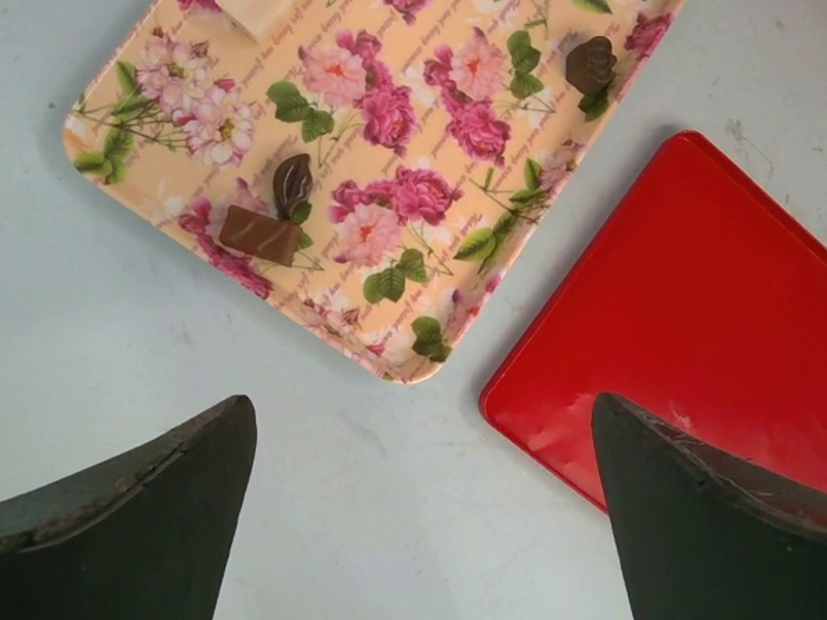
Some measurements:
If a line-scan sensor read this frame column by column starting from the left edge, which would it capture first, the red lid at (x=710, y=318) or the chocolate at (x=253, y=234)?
the chocolate
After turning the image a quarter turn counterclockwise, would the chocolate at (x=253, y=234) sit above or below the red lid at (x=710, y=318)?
below
